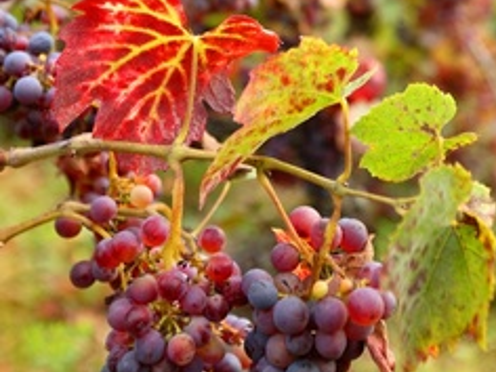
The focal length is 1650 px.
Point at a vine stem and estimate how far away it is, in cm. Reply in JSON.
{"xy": [175, 213], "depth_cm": 77.0}
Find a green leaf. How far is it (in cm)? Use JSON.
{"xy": [442, 267], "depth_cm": 78.3}
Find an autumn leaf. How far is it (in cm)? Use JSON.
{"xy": [148, 64], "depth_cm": 85.3}
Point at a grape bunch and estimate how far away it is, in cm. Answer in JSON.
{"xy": [310, 333], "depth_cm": 76.6}
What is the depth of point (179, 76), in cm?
86.2
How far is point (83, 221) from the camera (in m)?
0.824
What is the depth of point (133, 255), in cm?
79.6
